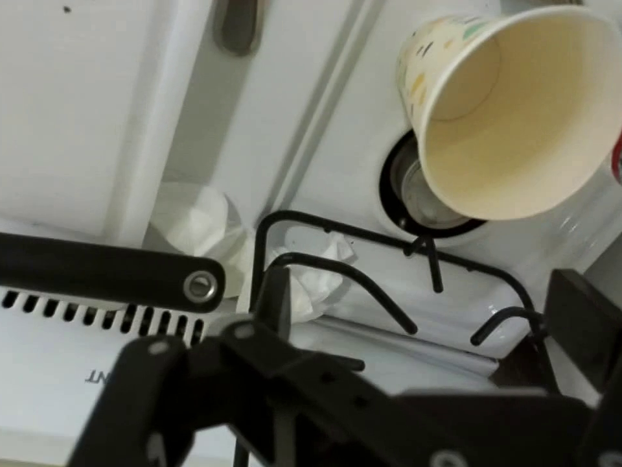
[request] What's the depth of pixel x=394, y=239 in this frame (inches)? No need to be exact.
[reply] Approximately 15 inches.
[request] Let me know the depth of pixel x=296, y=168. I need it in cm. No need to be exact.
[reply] Estimated at 32 centimetres.
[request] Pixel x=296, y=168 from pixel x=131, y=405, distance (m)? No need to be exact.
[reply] About 0.25 metres apart.
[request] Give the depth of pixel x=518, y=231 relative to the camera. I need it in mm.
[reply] Pixel x=518, y=231 sits about 372 millimetres away.
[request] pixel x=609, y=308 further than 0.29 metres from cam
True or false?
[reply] False
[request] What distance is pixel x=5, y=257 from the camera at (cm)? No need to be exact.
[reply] I'd estimate 24 centimetres.
